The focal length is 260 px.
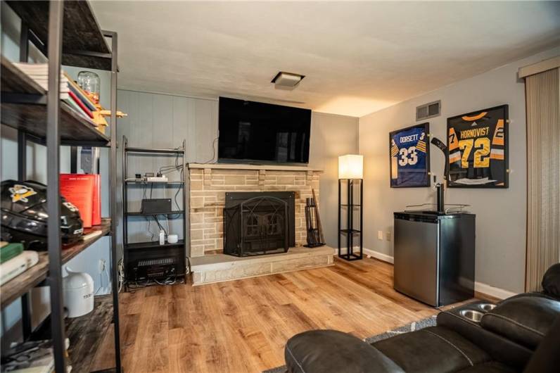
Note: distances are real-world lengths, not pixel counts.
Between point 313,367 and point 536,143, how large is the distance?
9.19 feet

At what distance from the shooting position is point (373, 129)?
4.13m

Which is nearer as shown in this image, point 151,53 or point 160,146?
point 151,53

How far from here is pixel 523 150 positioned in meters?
2.38

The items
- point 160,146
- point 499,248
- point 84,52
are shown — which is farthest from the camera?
point 160,146

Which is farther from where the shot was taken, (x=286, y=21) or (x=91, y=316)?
(x=286, y=21)

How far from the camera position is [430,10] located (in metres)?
1.71

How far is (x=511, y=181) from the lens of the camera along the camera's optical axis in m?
2.45

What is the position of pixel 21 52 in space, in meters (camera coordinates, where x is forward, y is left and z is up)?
(1.09, 1.10, 0.57)

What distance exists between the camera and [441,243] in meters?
2.34

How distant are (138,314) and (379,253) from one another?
3.26 meters

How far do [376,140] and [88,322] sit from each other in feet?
13.0

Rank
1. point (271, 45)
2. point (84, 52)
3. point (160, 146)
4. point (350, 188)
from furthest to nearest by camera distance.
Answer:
point (350, 188) → point (160, 146) → point (271, 45) → point (84, 52)

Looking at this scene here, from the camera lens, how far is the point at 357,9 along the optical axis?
169cm

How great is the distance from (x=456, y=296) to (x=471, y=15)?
234 centimetres

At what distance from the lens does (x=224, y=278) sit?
3061 millimetres

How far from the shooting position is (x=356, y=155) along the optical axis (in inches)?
160

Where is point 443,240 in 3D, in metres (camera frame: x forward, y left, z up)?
(2.35, -1.50, -0.49)

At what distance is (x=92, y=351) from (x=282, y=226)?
2.63 metres

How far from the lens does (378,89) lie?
315 cm

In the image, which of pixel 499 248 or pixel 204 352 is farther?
pixel 499 248

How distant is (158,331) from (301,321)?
1126 millimetres

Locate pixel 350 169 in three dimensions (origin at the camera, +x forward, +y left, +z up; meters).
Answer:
(3.85, -1.06, 0.25)
